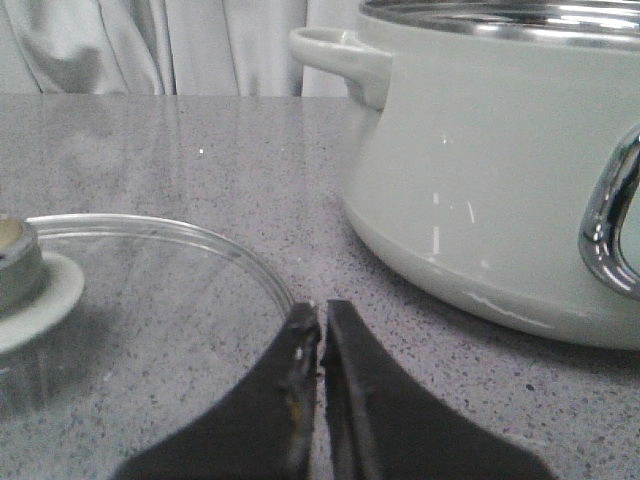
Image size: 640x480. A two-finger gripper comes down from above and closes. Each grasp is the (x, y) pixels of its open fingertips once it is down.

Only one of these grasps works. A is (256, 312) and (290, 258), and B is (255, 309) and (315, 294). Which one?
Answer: B

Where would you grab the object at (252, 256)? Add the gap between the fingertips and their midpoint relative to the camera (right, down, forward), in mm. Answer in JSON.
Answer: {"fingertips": [[229, 297], [316, 269]], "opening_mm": 52, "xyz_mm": [-25, 34, 265]}

